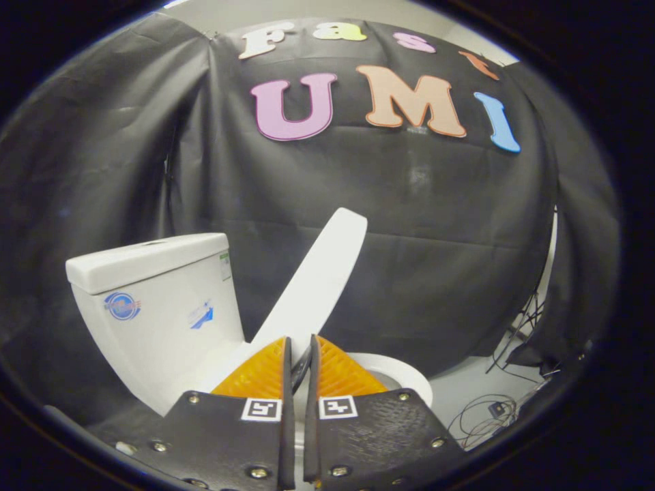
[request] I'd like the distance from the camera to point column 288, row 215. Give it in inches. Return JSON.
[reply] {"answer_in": 31.5}
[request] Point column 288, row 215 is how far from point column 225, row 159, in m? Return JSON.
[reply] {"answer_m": 0.407}
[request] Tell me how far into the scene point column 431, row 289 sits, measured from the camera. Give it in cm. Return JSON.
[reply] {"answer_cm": 70.8}
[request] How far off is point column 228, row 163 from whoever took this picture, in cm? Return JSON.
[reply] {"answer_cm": 81.5}
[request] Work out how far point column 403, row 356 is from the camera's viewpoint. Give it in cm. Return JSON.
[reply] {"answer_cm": 74.9}
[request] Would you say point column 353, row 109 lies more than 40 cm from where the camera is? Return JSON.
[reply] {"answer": true}
